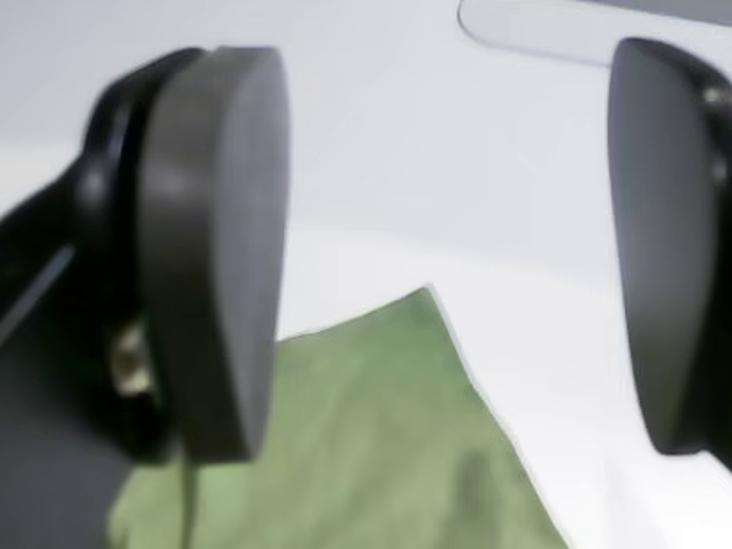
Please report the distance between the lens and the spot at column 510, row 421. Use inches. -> That's 16.0 inches.
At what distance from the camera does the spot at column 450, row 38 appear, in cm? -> That's 56.8 centimetres.
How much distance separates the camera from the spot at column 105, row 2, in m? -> I'd say 0.579 metres.
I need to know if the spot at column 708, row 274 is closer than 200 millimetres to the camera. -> yes
